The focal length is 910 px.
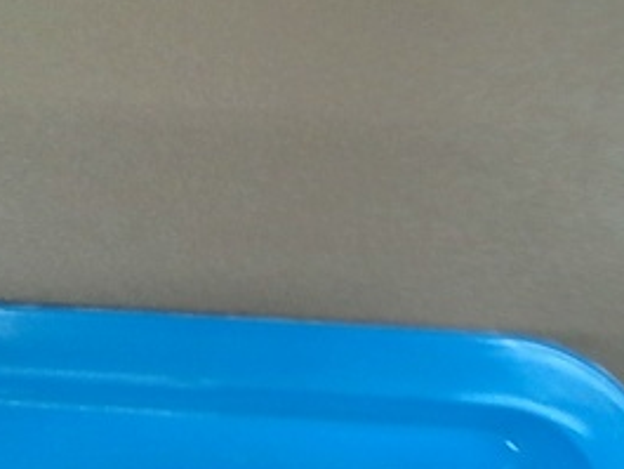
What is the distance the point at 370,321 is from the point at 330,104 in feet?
0.163

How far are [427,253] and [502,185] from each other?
0.023 m

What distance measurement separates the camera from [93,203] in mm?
216

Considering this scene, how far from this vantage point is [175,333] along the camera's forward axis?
0.179 metres

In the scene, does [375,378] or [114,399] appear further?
[114,399]

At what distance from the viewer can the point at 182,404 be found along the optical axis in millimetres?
206

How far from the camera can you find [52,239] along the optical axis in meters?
0.216

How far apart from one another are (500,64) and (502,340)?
0.067 meters

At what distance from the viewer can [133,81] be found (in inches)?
8.51

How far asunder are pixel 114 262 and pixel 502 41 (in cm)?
10.1

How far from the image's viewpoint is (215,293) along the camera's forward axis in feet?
0.697

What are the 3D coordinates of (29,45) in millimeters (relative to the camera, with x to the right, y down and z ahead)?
(-64, -42, 219)

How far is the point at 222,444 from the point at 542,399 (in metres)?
0.076

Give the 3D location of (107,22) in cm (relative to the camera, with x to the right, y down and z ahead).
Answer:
(-4.6, -4.7, 21.7)

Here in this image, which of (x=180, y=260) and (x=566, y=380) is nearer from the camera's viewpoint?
(x=566, y=380)

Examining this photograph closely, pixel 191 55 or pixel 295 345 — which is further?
pixel 191 55

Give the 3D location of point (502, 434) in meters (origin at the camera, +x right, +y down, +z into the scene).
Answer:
(0.042, 0.044, 0.197)

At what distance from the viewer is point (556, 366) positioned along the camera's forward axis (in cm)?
17.3

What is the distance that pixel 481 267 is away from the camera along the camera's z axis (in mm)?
207

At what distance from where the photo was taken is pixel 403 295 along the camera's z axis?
8.20 inches

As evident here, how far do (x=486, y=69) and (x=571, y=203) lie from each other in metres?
0.035
